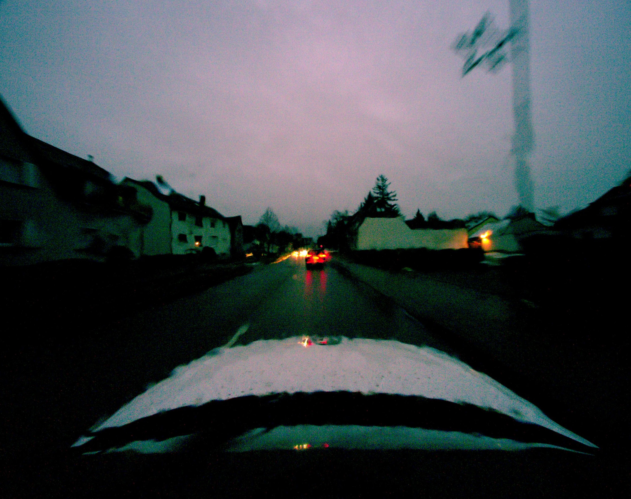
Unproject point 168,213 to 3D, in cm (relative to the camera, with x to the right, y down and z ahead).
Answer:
(-1812, -404, 2822)

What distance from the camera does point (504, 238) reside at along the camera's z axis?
36.3m

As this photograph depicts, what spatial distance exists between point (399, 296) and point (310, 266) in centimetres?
1301

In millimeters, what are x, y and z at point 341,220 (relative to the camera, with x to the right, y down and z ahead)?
(4950, -6186, 53497)

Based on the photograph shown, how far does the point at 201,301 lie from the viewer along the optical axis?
756cm

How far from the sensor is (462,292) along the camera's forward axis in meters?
7.14

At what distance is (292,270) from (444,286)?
11320mm

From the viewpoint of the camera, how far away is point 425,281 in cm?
955

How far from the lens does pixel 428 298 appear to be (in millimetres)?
6763

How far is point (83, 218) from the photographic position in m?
14.3

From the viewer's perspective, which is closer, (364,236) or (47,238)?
(47,238)

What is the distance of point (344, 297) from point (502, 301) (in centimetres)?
416

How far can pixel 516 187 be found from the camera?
542 centimetres

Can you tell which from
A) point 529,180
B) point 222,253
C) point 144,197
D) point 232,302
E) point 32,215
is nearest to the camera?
point 529,180

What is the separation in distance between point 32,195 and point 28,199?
32 centimetres

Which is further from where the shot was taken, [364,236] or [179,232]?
[364,236]

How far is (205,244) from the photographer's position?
3573 cm

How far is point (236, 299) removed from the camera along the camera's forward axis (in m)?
7.65

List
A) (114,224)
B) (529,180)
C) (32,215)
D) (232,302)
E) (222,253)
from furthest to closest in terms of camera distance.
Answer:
(222,253)
(114,224)
(32,215)
(232,302)
(529,180)

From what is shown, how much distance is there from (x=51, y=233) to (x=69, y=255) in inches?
59.3

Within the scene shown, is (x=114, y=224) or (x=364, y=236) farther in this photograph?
(x=364, y=236)

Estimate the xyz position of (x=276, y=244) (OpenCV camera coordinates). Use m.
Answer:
(-13.72, -1.06, 74.61)

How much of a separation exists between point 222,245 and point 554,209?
53.4 metres
